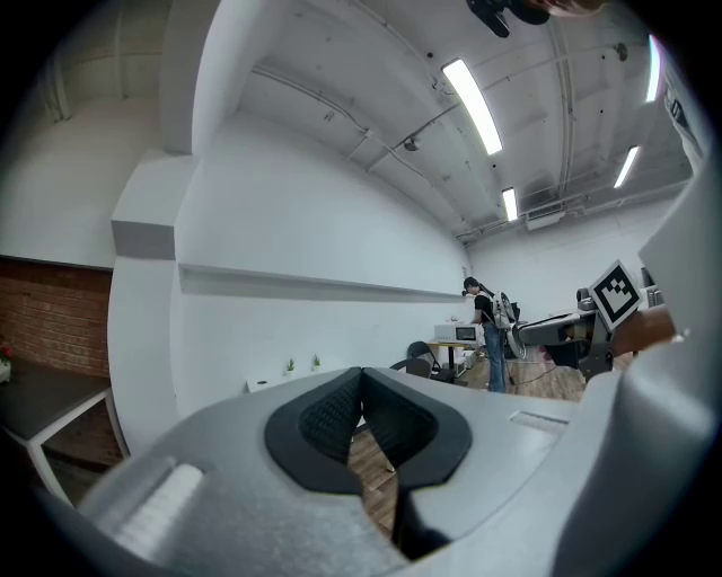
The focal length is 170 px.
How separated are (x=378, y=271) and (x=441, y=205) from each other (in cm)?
233.7

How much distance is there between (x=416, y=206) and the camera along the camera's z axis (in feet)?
9.362

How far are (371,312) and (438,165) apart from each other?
8.306 feet

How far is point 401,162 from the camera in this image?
6.631ft

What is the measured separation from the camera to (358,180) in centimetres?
189.8

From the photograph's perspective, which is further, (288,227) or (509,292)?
(509,292)

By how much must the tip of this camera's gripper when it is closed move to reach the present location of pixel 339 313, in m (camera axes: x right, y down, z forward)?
(-0.212, 0.204, 1.448)

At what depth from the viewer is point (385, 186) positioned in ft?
7.511

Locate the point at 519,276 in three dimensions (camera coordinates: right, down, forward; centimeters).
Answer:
(423.4, -25.5, 358.5)

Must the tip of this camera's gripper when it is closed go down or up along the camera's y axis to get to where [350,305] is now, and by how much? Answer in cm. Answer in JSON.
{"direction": "down", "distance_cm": 14.2}

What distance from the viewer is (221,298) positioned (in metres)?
0.960

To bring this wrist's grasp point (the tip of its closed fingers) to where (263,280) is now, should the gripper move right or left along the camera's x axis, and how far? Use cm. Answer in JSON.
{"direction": "left", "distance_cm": 73.7}

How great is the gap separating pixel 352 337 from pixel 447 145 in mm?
2871

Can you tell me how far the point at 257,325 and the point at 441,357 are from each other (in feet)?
8.958

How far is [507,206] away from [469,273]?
2197 millimetres

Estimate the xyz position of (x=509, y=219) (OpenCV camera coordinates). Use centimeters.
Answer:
(326.6, -148.1, 291.0)

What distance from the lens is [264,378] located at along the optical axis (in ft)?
3.375

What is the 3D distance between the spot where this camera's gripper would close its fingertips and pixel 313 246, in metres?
1.331

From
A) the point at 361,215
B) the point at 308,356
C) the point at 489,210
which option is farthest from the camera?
the point at 489,210

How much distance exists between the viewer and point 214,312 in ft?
2.997

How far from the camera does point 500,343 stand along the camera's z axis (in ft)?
6.225

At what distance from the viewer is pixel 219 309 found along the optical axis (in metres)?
0.938

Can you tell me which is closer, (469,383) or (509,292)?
(469,383)

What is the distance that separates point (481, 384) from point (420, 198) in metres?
3.281

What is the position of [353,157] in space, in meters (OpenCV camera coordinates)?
(-0.095, -1.676, 1.897)

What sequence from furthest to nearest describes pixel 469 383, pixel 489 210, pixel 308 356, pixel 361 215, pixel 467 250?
1. pixel 467 250
2. pixel 489 210
3. pixel 469 383
4. pixel 361 215
5. pixel 308 356
